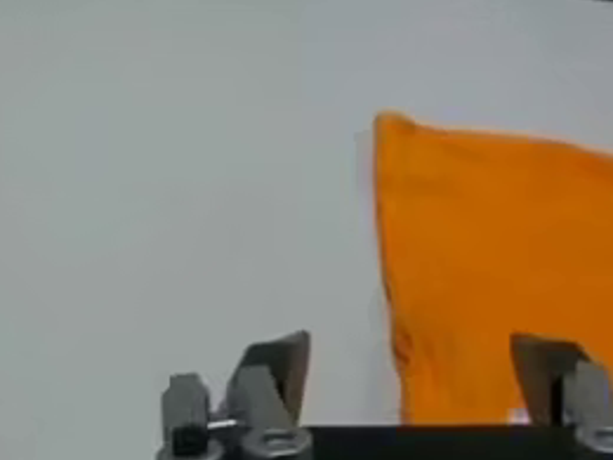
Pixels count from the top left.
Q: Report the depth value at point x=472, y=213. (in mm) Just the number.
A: 418
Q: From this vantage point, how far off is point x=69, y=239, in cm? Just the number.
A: 36
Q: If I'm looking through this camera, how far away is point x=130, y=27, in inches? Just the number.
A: 21
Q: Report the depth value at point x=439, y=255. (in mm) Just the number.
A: 384
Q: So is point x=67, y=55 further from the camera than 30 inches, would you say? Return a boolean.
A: False
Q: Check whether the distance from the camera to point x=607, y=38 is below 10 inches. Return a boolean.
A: False
